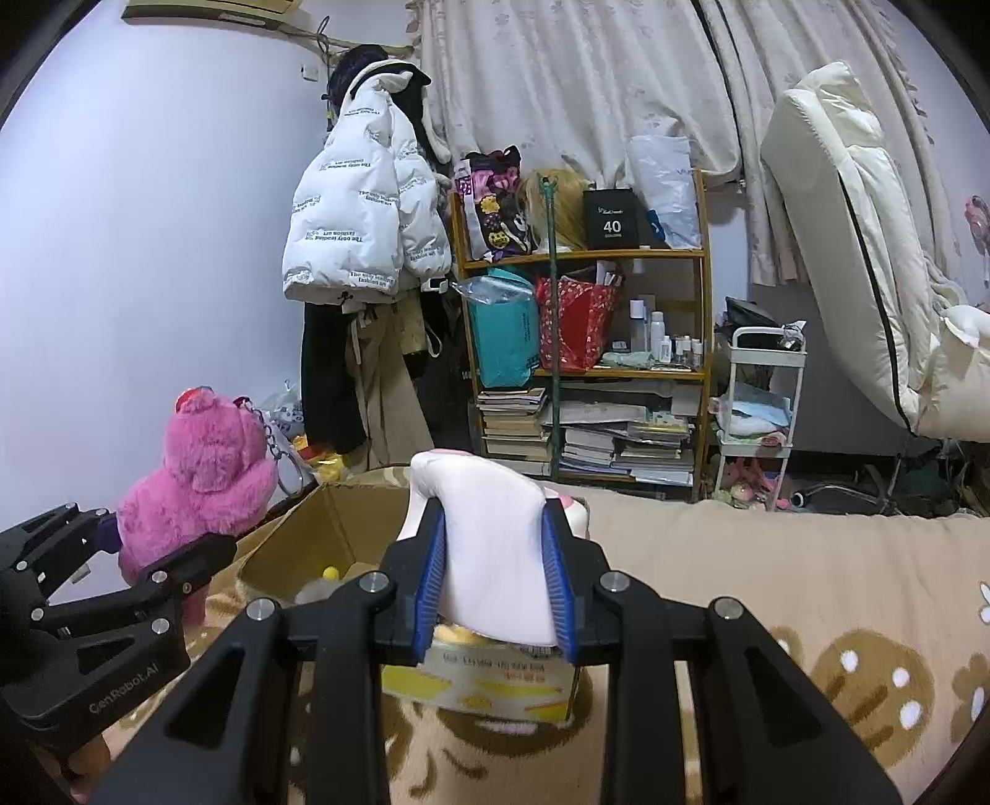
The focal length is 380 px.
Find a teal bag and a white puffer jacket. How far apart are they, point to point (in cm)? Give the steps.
Teal bag: pixel (507, 328), depth ≈ 100.9 cm
White puffer jacket: pixel (365, 230), depth ≈ 77.2 cm
Offset across the image ≈ 38.0 cm
Depth offset = 100.9 − 77.2 = 23.7 cm
Straight-line distance = √(offset across the image² + depth offset²) = √(38.0² + 23.7²) = 44.8 cm
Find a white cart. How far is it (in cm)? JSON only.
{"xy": [730, 448], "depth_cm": 79.7}
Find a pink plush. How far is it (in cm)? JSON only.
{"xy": [215, 482], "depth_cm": 12.7}
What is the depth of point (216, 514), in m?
0.125
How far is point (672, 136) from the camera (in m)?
0.786
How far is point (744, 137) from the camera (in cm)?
71.7
